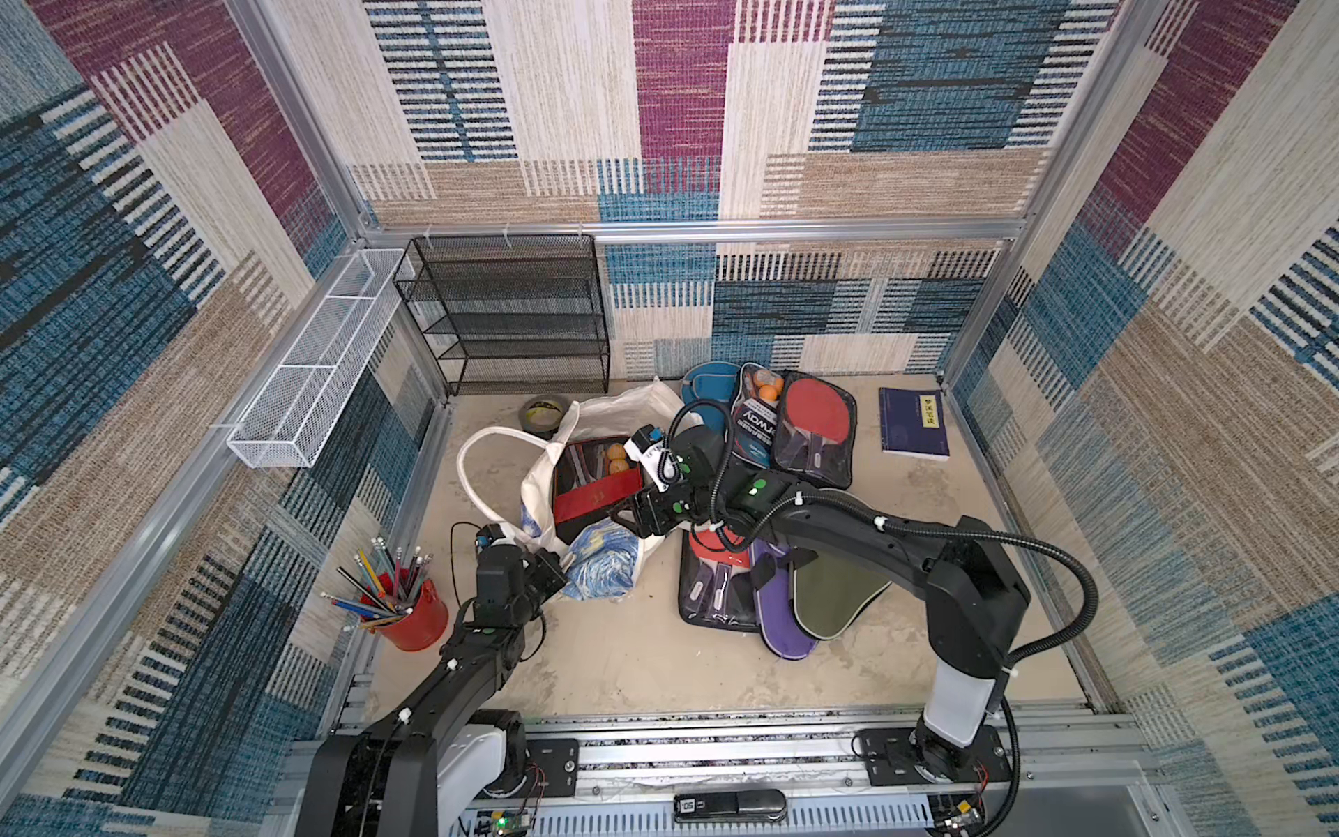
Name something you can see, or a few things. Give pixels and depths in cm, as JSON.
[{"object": "canvas tote bag starry print", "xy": [611, 562], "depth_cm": 84.4}, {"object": "black red paddle case", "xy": [591, 476], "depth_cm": 102.9}, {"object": "blue ping pong paddle case", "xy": [710, 388], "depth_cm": 115.1}, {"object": "clear ping pong set case", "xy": [761, 399], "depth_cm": 112.3}, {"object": "red paddle mesh case", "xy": [815, 432], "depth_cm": 107.1}, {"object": "olive green paddle case", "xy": [830, 591], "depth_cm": 85.5}]
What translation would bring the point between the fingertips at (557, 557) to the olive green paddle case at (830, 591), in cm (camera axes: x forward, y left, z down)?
-4.8, -45.2, 4.4
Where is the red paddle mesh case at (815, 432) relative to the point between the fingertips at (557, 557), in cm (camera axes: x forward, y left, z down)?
16.7, -48.5, -21.5
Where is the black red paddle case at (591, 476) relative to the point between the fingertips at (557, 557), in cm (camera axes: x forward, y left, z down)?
12.6, -3.8, -13.0
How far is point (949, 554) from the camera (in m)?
0.50
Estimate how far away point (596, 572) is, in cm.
84.5
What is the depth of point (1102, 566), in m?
0.83
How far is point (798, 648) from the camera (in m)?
0.83
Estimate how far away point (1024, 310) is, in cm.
99.6
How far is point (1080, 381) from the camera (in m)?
0.86
